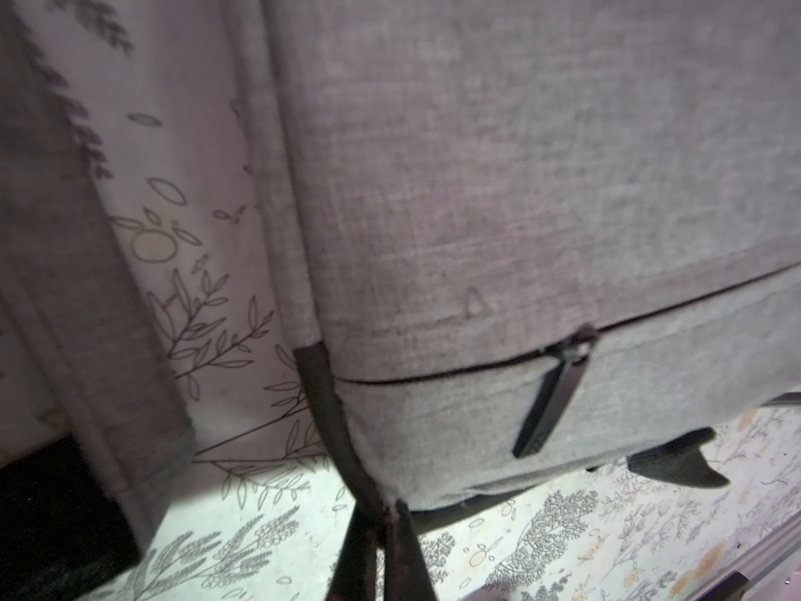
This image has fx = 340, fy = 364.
Does the grey woven-fabric laptop bag near <566, 193> appear on the left or right relative to the tool tip? Right, I think.
in the cam frame, jaws up or down toward the grey woven-fabric laptop bag near <566, 193> The answer is up.
